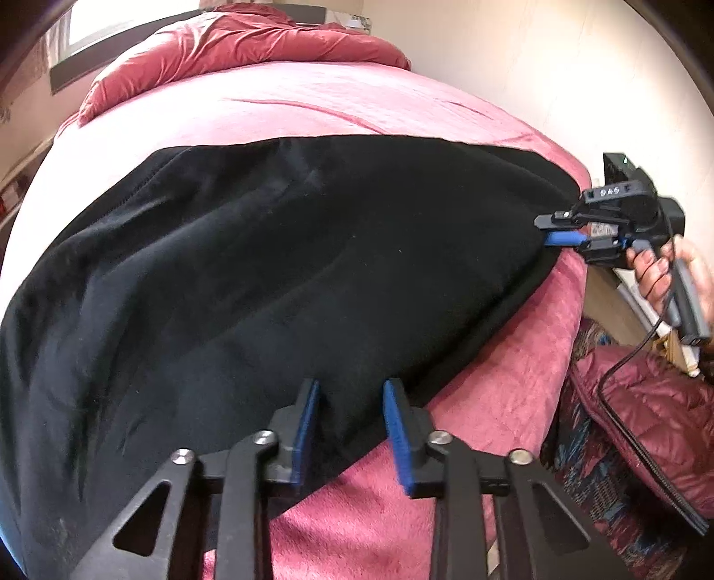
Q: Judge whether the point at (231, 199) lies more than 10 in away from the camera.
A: no
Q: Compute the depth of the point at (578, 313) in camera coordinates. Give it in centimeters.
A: 20.8
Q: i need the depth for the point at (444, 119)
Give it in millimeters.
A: 418
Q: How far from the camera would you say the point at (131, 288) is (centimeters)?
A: 12.4
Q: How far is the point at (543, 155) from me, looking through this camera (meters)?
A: 0.512
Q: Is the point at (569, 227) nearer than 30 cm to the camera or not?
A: yes
